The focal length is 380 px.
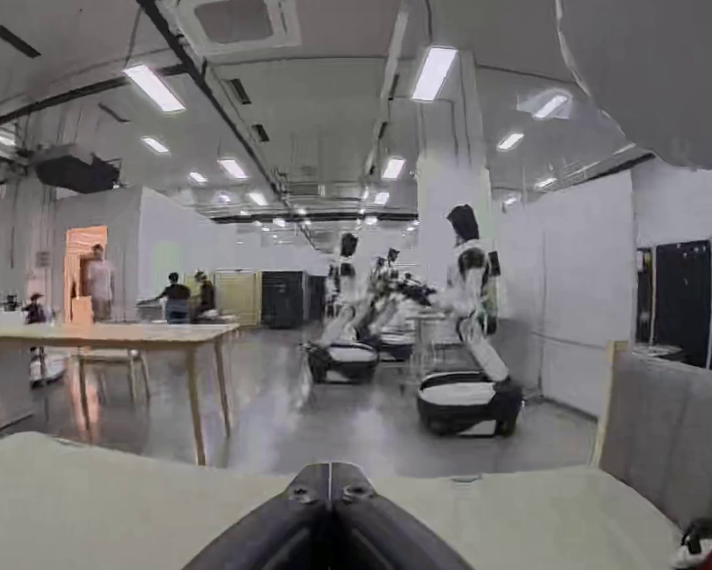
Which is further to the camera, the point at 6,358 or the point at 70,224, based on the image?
the point at 70,224

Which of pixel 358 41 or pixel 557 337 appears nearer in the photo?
pixel 557 337

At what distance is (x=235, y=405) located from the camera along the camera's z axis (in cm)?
305.4

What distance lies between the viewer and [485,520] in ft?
2.32

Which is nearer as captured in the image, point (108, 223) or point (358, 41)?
point (358, 41)

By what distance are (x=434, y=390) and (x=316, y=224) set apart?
284.06 inches

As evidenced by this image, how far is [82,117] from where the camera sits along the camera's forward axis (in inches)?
240.93

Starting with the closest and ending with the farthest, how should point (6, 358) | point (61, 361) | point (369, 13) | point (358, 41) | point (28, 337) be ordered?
1. point (28, 337)
2. point (6, 358)
3. point (61, 361)
4. point (369, 13)
5. point (358, 41)

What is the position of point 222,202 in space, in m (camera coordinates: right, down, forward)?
(-3.147, -2.006, 8.450)

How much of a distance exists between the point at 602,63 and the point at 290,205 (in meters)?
8.49

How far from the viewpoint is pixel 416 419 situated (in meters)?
2.69

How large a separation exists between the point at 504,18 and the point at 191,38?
4.50m

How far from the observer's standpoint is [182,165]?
26.847 feet

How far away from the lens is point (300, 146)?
29.803 ft

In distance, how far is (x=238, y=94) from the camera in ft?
22.65

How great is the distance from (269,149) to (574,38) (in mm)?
9121

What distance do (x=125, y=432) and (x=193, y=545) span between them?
7.061 feet

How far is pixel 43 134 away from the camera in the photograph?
533.8 cm

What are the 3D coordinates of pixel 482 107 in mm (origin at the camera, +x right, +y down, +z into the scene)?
(2632, -3672, 6964)

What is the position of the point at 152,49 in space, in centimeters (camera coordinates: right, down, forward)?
(-293.4, -356.5, 432.9)

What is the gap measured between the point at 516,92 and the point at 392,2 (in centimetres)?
338.6

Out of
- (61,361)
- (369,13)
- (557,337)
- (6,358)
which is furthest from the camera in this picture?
(369,13)

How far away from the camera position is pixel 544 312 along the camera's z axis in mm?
3005
